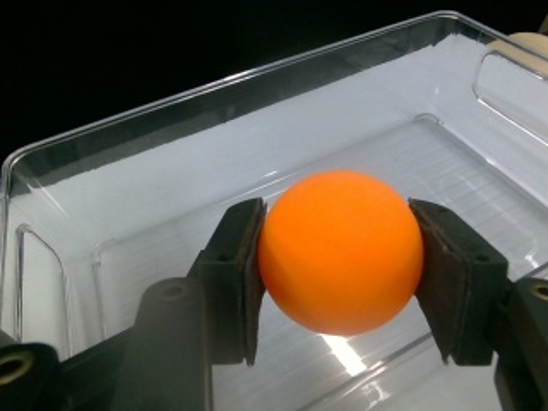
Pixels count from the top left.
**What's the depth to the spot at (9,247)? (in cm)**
14.6 cm

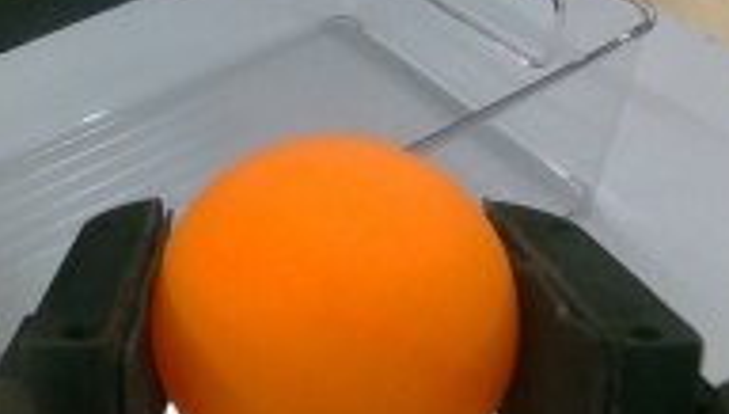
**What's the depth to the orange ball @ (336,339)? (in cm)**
7.3 cm

